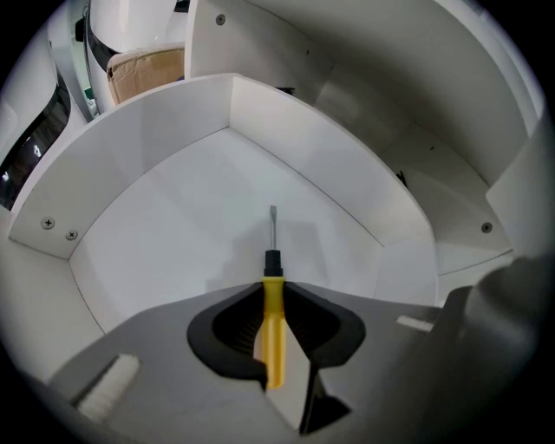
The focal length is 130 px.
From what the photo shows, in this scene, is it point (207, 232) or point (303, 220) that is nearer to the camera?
point (207, 232)

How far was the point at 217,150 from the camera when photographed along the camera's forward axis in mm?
153

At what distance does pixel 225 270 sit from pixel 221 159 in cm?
13.0

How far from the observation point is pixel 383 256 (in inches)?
6.54

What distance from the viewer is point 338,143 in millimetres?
121

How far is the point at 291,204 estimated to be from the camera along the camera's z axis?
15.3 centimetres

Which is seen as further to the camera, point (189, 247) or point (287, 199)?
point (287, 199)

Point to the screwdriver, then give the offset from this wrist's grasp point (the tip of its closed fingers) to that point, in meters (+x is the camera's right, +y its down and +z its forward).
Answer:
[273,335], offset (-0.008, 0.042, -0.024)

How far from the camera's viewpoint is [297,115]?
0.122 metres

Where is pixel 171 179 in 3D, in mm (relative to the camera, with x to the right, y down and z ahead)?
(-116, -45, 123)

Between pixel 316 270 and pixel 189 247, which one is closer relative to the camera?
pixel 189 247

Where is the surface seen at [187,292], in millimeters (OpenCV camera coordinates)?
(-77, 66, 95)

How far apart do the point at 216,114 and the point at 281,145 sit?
0.342 feet

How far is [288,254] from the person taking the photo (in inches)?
5.15

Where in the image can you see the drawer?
(156, 131)

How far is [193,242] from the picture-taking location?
109 millimetres

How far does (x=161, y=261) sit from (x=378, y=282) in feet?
0.871

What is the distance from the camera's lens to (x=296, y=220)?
0.146 metres

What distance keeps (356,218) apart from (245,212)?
0.157 m
